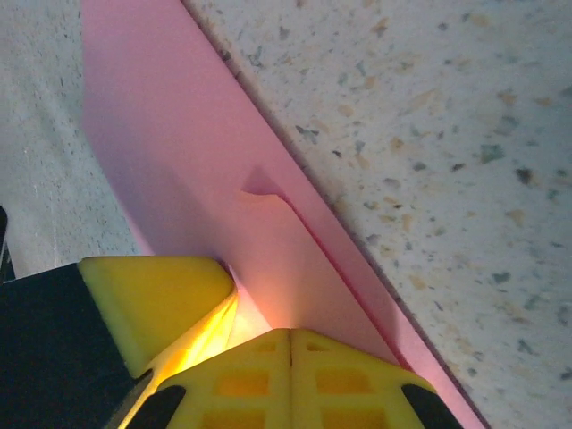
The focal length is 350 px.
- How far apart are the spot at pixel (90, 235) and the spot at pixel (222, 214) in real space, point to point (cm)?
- ~13.9 centimeters.
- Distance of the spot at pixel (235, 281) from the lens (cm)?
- ~10.6 centimeters.
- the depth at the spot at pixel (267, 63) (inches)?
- ~3.2 inches.
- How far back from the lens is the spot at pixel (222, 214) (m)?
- ~0.105 meters.
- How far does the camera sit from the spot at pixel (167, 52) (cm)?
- ~10.9 centimeters.
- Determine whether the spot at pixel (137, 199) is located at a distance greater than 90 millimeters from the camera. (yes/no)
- Yes.
